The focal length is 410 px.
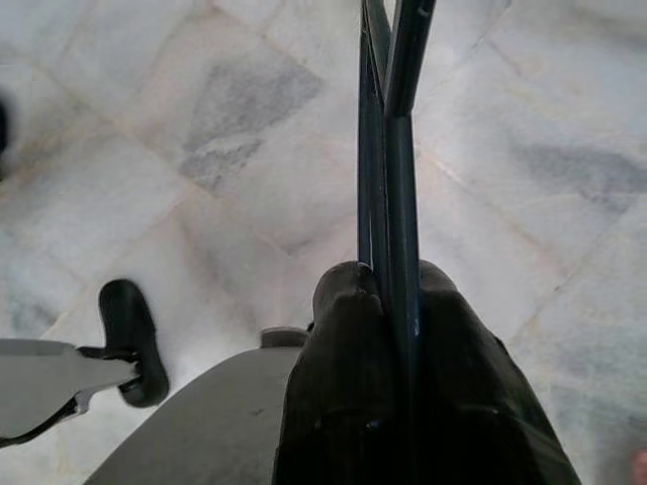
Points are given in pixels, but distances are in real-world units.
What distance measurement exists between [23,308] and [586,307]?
0.863 m

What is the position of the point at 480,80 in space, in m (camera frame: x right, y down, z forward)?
(0.228, -0.226, 0.595)

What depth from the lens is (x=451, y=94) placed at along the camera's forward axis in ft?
1.959

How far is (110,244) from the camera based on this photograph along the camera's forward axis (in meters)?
0.625

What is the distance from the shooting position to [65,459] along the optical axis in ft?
2.020

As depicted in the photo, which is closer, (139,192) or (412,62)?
(412,62)

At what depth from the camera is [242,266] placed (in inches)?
24.18

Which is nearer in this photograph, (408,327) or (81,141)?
(408,327)

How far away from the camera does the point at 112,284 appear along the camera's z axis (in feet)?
2.001

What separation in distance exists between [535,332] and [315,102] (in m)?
0.474

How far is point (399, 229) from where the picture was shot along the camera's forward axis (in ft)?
0.237

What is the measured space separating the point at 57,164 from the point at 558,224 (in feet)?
2.541

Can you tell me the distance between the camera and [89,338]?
0.622 m

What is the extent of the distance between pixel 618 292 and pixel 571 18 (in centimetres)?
40.6

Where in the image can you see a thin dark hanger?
[389, 121]

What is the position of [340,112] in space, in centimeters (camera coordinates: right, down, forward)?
(2.1, -18.2, 60.8)

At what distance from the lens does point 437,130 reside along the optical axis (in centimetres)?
59.8
